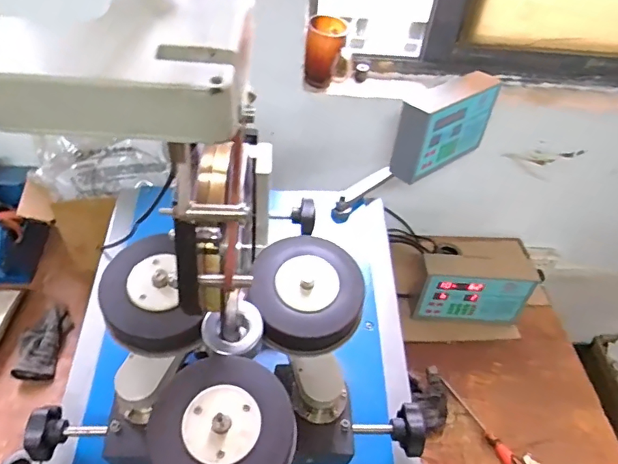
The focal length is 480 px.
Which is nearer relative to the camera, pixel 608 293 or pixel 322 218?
pixel 322 218

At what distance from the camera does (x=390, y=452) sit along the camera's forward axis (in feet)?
2.149

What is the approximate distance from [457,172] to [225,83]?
39.99 inches

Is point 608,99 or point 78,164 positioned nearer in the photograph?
point 78,164

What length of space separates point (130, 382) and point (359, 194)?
51.8 centimetres

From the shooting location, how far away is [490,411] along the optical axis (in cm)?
90.3

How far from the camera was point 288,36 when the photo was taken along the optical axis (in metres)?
0.873

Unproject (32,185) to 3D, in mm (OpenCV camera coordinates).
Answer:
(-545, -91, 951)

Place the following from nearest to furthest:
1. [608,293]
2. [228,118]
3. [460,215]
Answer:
[228,118] < [460,215] < [608,293]

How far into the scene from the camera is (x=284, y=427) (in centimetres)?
45.5

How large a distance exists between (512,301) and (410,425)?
486 mm

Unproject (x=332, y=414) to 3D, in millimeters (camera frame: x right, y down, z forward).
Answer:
(29, 227, 602)

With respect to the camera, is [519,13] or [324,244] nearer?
[324,244]

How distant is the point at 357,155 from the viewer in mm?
1009

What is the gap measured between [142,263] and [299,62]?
0.541 metres

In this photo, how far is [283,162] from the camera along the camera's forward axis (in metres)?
1.033

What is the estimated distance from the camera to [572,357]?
101.8 cm

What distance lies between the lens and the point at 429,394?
0.874 m

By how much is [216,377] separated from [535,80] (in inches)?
36.16

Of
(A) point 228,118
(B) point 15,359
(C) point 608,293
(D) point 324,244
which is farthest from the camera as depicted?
(C) point 608,293

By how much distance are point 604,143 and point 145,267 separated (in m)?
1.012

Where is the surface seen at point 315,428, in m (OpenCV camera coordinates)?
(0.008, 0.247, 0.607)

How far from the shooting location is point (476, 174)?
1139 millimetres
